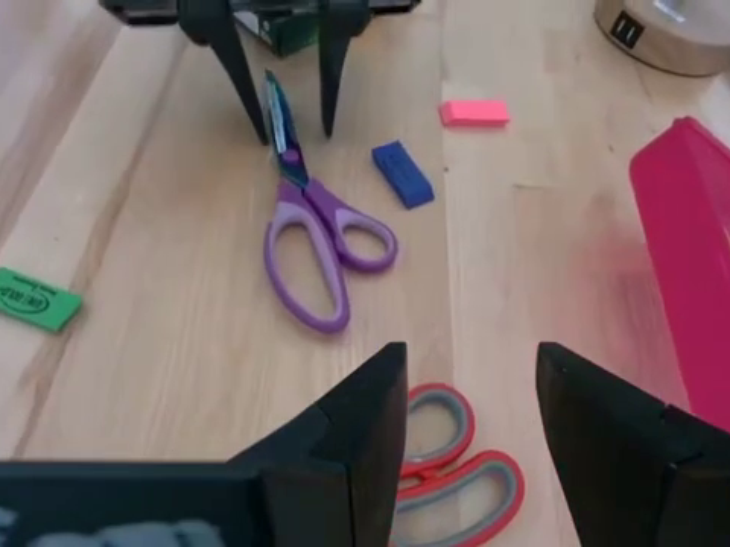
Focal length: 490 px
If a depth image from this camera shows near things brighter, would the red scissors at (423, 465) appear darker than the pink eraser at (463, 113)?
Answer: No
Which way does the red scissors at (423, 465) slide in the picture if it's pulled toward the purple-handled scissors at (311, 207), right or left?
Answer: Left
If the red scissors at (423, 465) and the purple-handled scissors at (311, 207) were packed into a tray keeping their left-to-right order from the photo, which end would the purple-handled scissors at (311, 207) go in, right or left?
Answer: Left
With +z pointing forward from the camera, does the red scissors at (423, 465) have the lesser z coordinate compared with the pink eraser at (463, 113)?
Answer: Yes
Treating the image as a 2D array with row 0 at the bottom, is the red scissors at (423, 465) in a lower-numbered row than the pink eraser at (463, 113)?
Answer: Yes
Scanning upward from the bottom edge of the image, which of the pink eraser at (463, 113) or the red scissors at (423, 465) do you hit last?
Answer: The pink eraser
